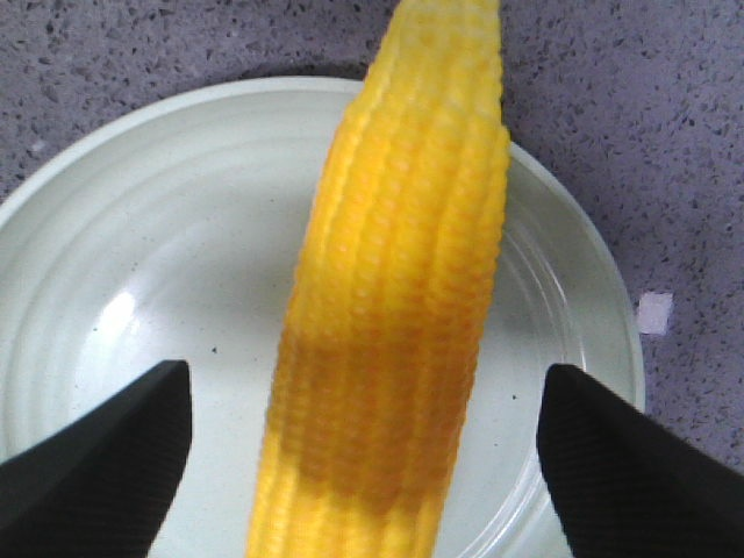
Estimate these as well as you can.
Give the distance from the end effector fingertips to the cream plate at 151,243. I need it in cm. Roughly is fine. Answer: ~8 centimetres
